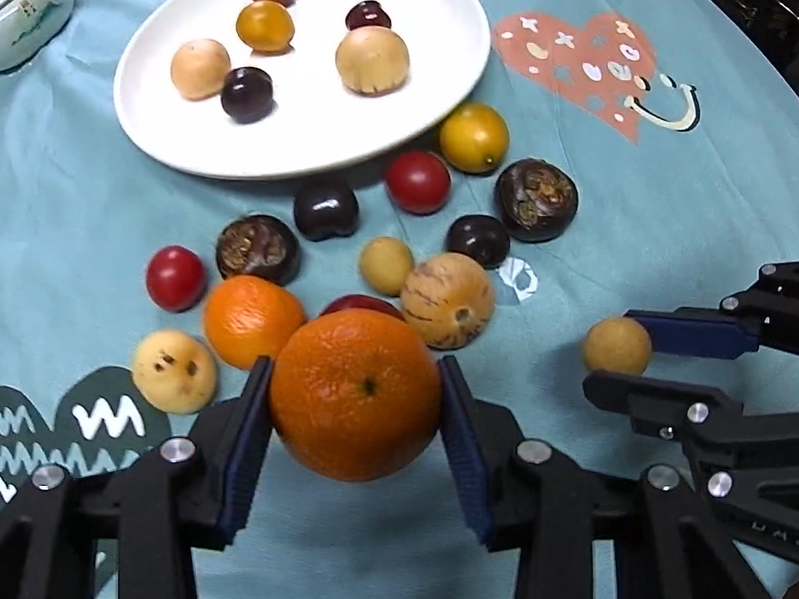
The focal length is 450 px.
Q1. To make the orange seen at (355, 379) bump the pale ceramic jar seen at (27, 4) by a sideways shove, should the shove go leftward or rightward, as the camera sees it?
Options: leftward | rightward
A1. leftward

Q2. On which side should I place a label so it stays clear of the pale ceramic jar, right or left?
Options: left | right
A2. right

Q3. Would the pale ceramic jar lead if the pale ceramic jar and the orange seen at (355, 379) got reeled in toward the camera together?
Options: no | yes
A3. no

